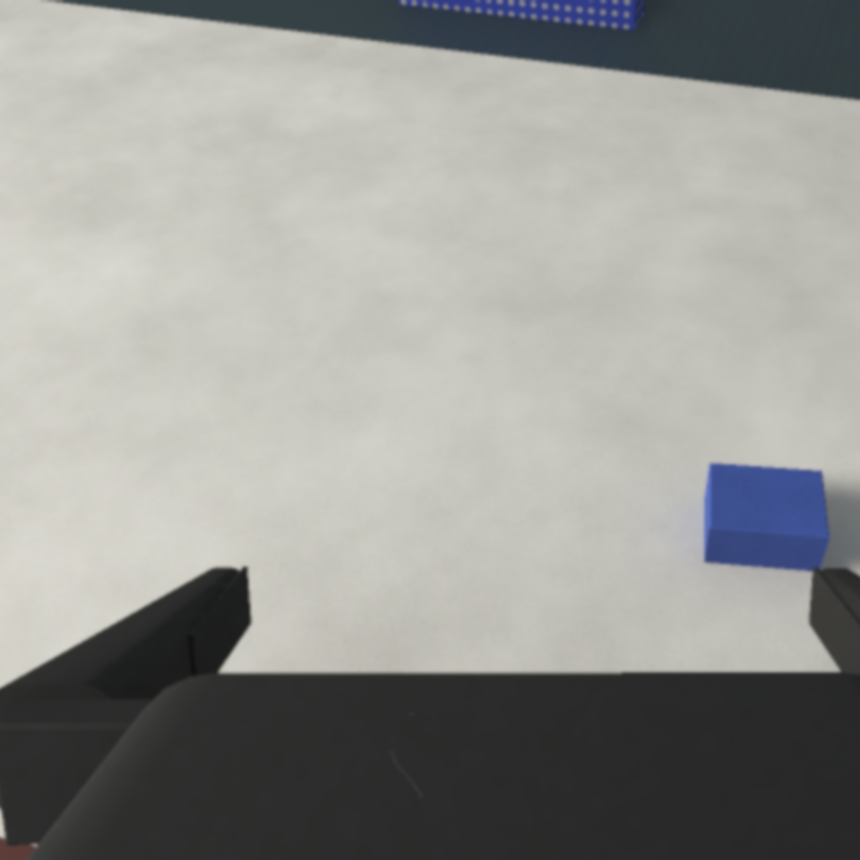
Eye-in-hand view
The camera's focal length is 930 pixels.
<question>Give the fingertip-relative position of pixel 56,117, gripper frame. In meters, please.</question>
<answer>Left by 0.213 meters, up by 0.103 meters, forward by 0.295 meters</answer>
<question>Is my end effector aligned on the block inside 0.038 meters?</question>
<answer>No</answer>
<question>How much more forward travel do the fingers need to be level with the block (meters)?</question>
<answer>Approximately 0.072 meters</answer>
